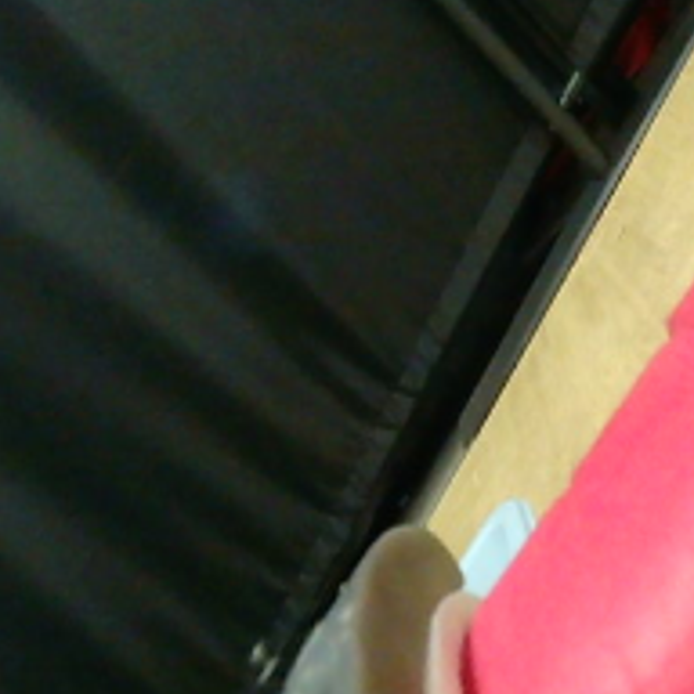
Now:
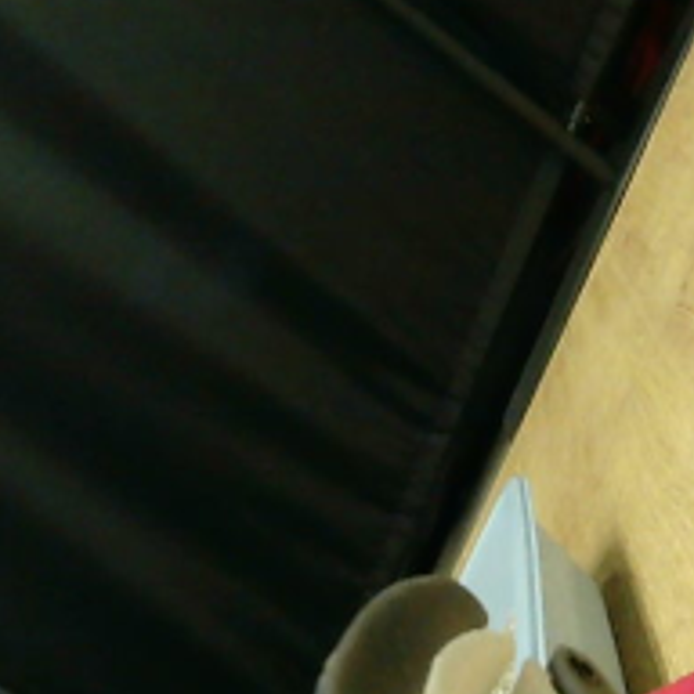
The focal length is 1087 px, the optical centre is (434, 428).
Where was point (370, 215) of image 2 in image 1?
[329, 179]
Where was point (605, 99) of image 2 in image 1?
[602, 78]
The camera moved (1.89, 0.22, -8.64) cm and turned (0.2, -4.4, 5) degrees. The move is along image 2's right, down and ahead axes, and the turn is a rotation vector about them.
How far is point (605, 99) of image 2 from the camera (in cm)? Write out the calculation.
In image 1: (602, 78)
Lens distortion: small
Without the rotation = (602, 78) rotated by (-0.2, 4.4, -5) degrees = (657, 60)
Disparity in x = 657 - 605 = 52 px
Pixels from centre = 657 - 434 = 223 px
Depth = (focal length * move right - pixels from centre * move ahead) / disparity = (1087 * 1.89 - 223 * (-8.64)) / 52 = (2054.43 - (-1926.72)) / 52 = 3981.15 / 52 = 76.6 cm
